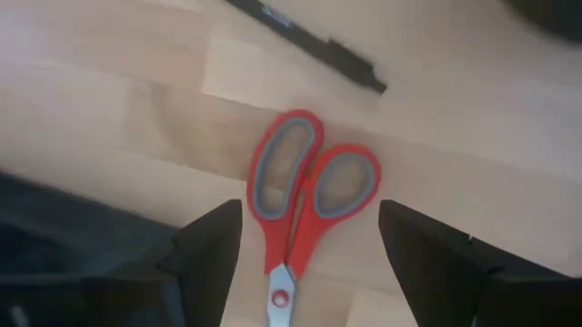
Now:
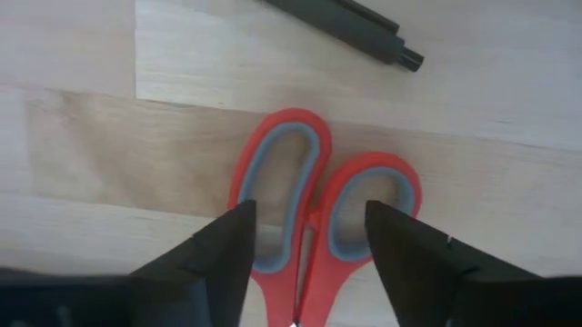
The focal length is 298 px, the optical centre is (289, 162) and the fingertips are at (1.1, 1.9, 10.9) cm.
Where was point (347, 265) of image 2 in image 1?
[326, 221]
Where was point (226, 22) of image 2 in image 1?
[265, 51]
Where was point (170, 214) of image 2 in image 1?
[206, 173]
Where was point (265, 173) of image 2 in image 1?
[276, 151]
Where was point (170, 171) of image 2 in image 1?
[214, 143]
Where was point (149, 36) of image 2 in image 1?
[217, 55]
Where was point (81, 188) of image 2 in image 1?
[154, 147]
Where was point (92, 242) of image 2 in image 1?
[152, 187]
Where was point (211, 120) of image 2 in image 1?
[245, 112]
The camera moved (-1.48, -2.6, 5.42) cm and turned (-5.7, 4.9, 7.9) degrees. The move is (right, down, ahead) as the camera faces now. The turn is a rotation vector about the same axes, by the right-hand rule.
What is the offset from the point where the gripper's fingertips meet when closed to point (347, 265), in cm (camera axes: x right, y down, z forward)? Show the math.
In image 1: (326, 221)
Lens distortion: small
Without the rotation = (326, 221) rotated by (5.7, -4.9, -7.9) degrees = (306, 187)
Parallax in y = 187 - 265 = -78 px
Pixels from centre = 187 - 162 = 25 px
Depth = (focal length * move down - pixels from centre * move ahead) / parallax = (298 * (-2.6) - 25 * 5.42) / (-78) = (-774.8 - 135.5) / (-78) = -910.3 / (-78) = 11.7 cm
Right of the camera = (x - centre x) * depth / focal length = (347 - 289) * 11.7 / 298 = 2.3 cm
Down from the camera = (y - centre y) * depth / focal length = (265 - 162) * 11.7 / 298 = 4.0 cm
Offset = (right, down, depth) - fingertips = (2.3, 4.0, 11.7) - (1.1, 1.9, 10.9) = (1.2, 2.1, 0.8) cm
Between the fingers? no
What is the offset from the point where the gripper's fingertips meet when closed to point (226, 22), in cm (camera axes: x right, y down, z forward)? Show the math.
In image 1: (265, 51)
Lens distortion: small
Without the rotation = (265, 51) rotated by (5.7, -4.9, -7.9) degrees = (219, 21)
Parallax in x = 219 - 226 = -7 px, too small to triangulate
Estimated depth ≈ 10.8 cm
Right of the camera = (x - centre x) * depth / focal length = (226 - 289) * 10.8 / 298 = -2.3 cm
Down from the camera = (y - centre y) * depth / focal length = (22 - 162) * 10.8 / 298 = -5.1 cm
Offset = (right, down, depth) - fingertips = (-2.3, -5.1, 10.8) - (1.1, 1.9, 10.9) = (-3.4, -7.0, -0.1) cm
Between the fingers? no
